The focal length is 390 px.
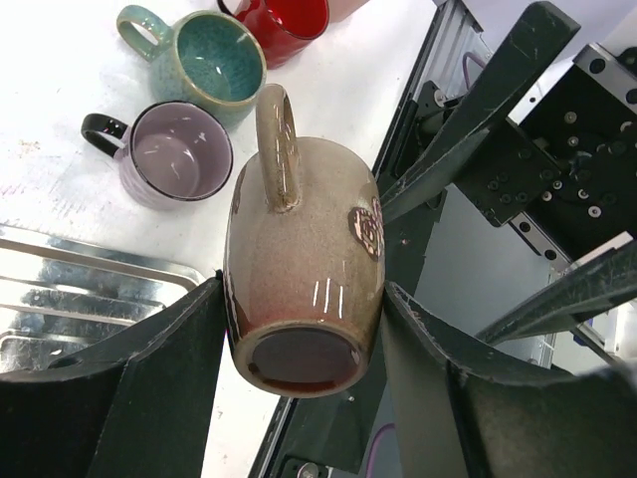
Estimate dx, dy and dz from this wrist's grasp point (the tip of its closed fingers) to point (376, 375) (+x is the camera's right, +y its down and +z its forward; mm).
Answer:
(91, 171, 405)

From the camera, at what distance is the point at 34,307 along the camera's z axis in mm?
339

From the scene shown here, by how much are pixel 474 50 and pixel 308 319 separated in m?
0.804

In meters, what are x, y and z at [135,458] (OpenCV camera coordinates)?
(-0.034, 0.041, 0.073)

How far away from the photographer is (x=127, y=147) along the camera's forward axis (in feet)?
1.047

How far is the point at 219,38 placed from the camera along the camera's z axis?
1.332 feet

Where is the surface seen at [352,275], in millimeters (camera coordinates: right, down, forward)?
(11, 10, 120)

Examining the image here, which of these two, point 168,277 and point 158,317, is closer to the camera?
point 158,317

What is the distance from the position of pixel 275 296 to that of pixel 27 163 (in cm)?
34.7

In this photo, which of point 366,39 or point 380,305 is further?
point 366,39

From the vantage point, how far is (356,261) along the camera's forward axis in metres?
0.124

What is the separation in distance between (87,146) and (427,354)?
1.294ft

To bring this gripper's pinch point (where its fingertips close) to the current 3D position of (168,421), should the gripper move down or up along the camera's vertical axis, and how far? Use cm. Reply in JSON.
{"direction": "down", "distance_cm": 2.2}

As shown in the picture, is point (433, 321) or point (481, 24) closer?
point (433, 321)

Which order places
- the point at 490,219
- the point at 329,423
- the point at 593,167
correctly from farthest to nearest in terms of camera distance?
1. the point at 329,423
2. the point at 490,219
3. the point at 593,167

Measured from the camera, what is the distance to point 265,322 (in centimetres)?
11.2

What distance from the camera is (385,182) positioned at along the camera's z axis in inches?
23.30

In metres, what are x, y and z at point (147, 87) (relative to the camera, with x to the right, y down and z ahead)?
(-0.176, -0.163, 0.406)

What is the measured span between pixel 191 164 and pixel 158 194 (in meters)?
0.098

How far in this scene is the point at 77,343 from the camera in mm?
356

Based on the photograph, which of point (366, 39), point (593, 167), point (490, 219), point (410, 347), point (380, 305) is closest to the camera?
point (410, 347)

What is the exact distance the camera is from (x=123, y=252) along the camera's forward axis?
1.254 ft

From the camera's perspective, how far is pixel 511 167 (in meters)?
0.206

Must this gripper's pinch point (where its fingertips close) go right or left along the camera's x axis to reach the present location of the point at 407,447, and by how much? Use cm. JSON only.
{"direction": "right", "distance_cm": 2.7}

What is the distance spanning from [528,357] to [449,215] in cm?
36.0

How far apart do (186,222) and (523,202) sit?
0.328m

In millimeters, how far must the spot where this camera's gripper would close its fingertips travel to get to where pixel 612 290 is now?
125
